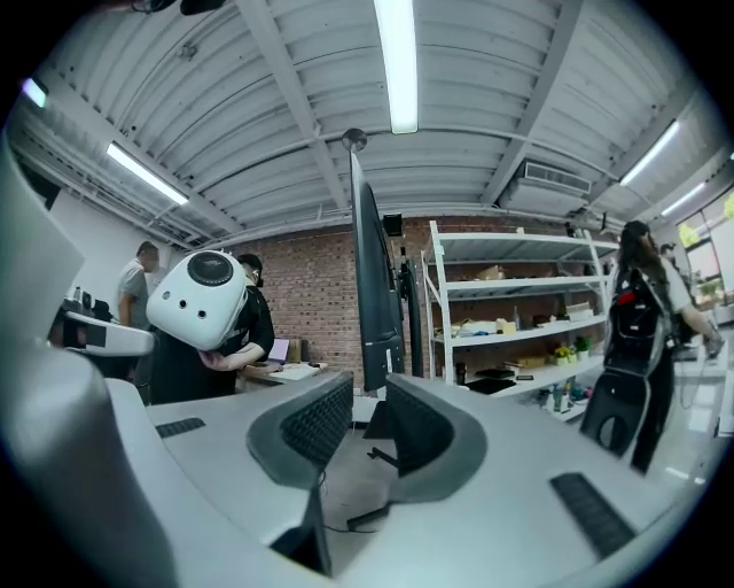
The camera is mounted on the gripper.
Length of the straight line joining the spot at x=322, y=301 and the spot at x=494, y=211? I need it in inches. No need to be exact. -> approximately 98 in
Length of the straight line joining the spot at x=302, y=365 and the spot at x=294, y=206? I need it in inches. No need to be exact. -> approximately 86 in
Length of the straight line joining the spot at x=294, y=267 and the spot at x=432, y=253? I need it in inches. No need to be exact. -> approximately 69 in
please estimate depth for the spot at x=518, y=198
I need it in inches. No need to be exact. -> approximately 61 in
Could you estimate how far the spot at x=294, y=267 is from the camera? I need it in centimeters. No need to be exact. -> approximately 221 cm
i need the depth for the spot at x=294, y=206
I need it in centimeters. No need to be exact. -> approximately 231 cm
